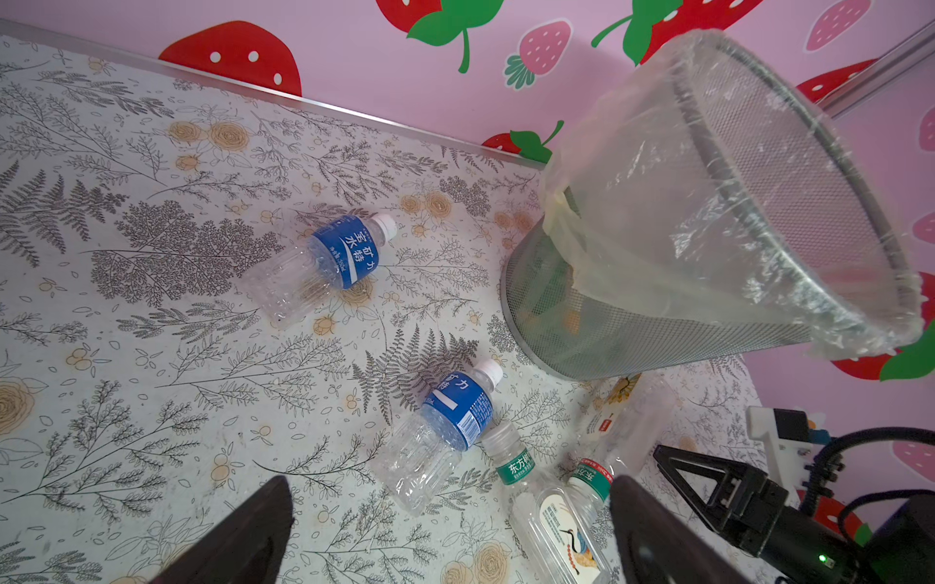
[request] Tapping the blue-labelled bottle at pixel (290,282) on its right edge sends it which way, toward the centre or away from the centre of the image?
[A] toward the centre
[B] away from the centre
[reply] [B]
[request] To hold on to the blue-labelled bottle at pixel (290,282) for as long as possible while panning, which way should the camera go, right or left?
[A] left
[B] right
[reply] [A]
